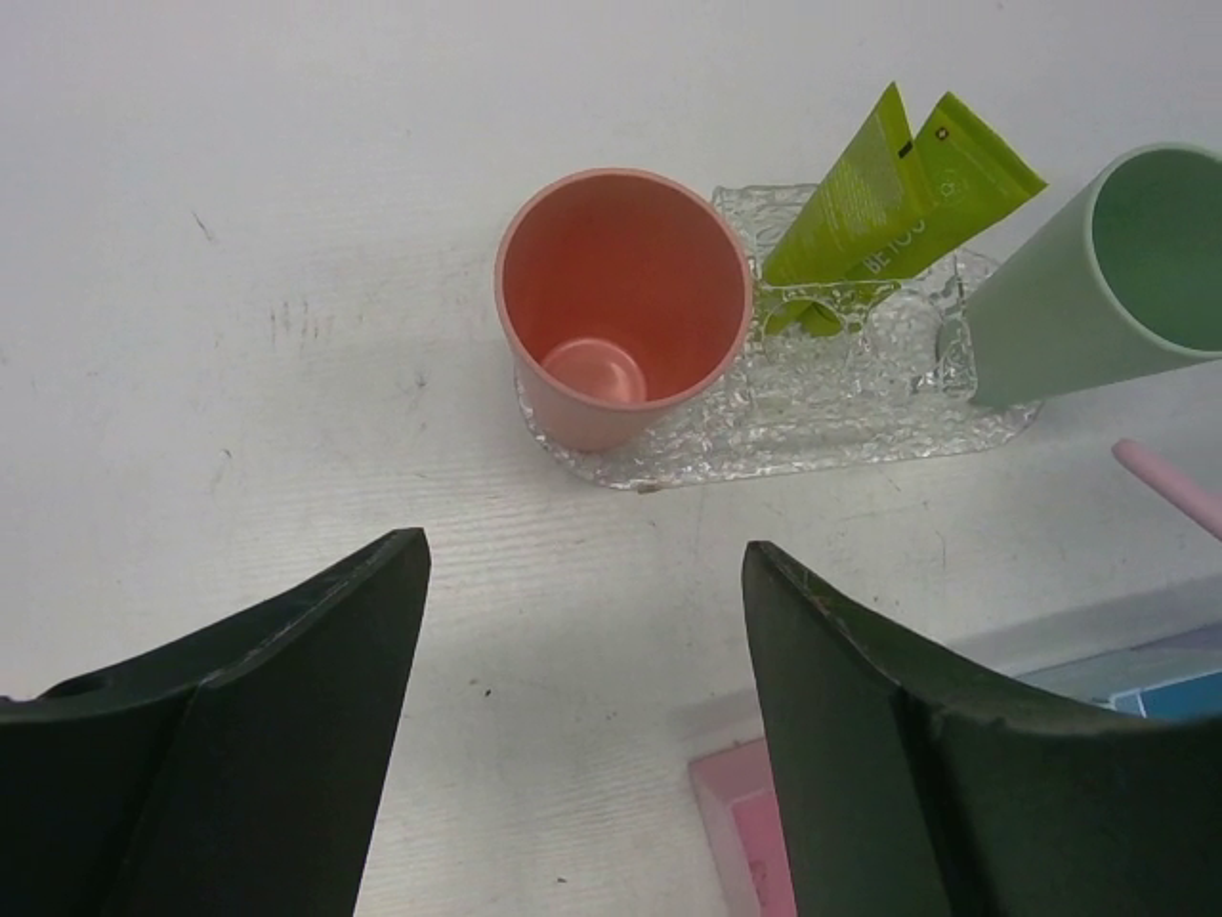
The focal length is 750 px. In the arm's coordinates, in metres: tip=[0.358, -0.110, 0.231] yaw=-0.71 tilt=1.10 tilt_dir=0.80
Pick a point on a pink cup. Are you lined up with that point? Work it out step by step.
Pink cup: pixel (621, 272)
Going straight down, the gripper lands at: (539, 598)
Error right in the picture ≈ 0.028 m
Error up in the picture ≈ 0.133 m
Picture right, in the arm's axes = (cos(yaw), sin(yaw)) = (cos(-0.71), sin(-0.71)) = (0.758, -0.652)
Picture up, in the arm's axes = (-sin(yaw), cos(yaw)) = (0.652, 0.758)
Move = error right × picture right + error up × picture up = 0.028 × (0.758, -0.652) + 0.133 × (0.652, 0.758) = (0.108, 0.083) m
Target = tip + move = (0.358, -0.110) + (0.108, 0.083) = (0.466, -0.027) m
Distance to move = √(0.108² + 0.083²) = 0.136 m
Lined up (within 0.02 m)? 0.136 ≥ 0.02, so no
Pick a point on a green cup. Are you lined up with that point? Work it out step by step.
Green cup: pixel (1110, 297)
Going straight down, the gripper lands at: (539, 598)
Error right in the picture ≈ 0.201 m
Error up in the picture ≈ 0.107 m
Picture right, in the arm's axes = (cos(yaw), sin(yaw)) = (cos(-0.71), sin(-0.71)) = (0.758, -0.652)
Picture up, in the arm's axes = (-sin(yaw), cos(yaw)) = (0.652, 0.758)
Move = error right × picture right + error up × picture up = 0.201 × (0.758, -0.652) + 0.107 × (0.652, 0.758) = (0.222, -0.050) m
Target = tip + move = (0.358, -0.110) + (0.222, -0.050) = (0.580, -0.160) m
Distance to move = √(0.222² + (-0.050)²) = 0.228 m
Lined up (within 0.02 m)? 0.228 ≥ 0.02, so no
